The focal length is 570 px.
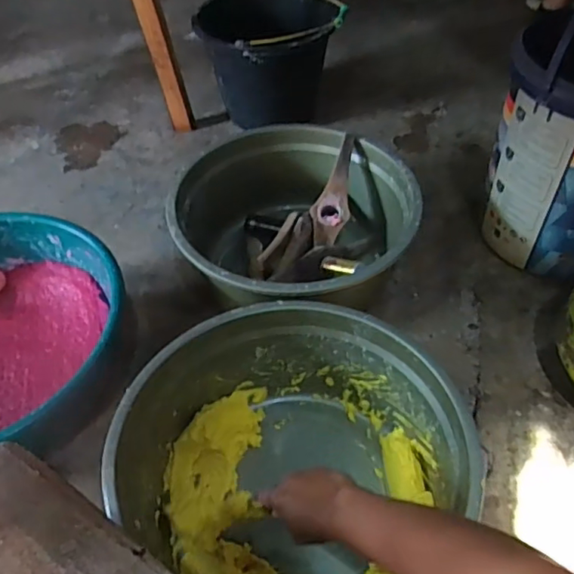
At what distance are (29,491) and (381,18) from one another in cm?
173.6

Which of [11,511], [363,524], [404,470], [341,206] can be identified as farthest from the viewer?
[341,206]

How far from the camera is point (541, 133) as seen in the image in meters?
0.837

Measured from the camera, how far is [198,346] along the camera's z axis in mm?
751

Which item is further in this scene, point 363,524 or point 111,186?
point 111,186

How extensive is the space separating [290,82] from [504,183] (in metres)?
0.524

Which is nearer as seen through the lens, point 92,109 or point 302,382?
point 302,382

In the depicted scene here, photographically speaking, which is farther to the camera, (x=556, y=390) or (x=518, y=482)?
(x=556, y=390)

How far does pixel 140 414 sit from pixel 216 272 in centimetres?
23.9

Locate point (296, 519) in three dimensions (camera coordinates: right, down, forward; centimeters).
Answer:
(1.0, 23.9, 59.1)

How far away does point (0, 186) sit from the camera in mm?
1253

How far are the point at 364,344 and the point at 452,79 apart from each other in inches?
36.41

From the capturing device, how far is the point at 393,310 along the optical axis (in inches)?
40.08

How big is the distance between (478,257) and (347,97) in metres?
0.661

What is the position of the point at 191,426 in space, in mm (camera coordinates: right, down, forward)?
(-129, 189, 782)

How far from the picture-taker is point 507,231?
996 millimetres

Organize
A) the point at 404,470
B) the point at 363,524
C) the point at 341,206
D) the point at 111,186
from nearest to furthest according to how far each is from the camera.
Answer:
the point at 363,524 < the point at 404,470 < the point at 341,206 < the point at 111,186

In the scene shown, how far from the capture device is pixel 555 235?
0.928 meters

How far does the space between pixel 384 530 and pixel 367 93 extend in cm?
122.4

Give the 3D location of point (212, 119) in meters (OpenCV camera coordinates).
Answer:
(-0.181, -0.410, 1.381)

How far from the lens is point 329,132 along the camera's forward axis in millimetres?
1029

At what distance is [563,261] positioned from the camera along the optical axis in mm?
961

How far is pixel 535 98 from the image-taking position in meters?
0.815
